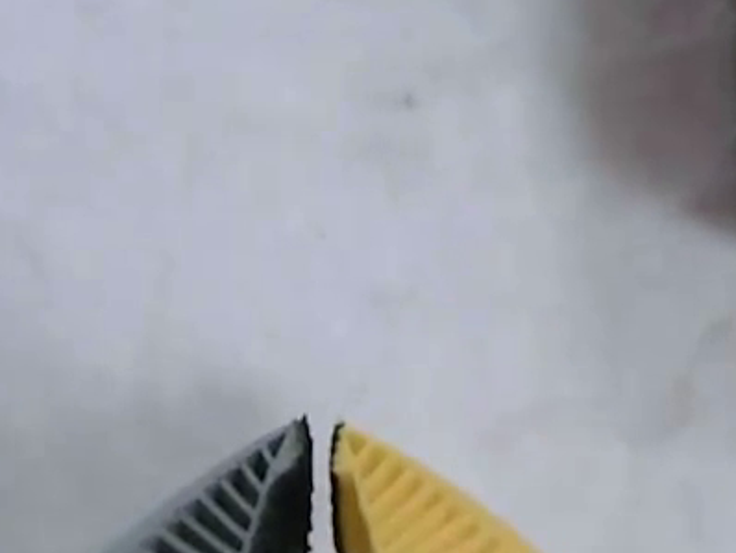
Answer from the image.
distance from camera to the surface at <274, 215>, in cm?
The depth is 13.6 cm.
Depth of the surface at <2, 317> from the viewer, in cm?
Roughly 13.2 cm from the viewpoint.
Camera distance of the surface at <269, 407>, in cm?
Looks like 13.6 cm.
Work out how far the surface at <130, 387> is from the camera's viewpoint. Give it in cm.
About 13.2 cm.
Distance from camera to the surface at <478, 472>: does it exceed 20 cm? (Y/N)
N
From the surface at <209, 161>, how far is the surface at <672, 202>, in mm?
It's about 76 mm.
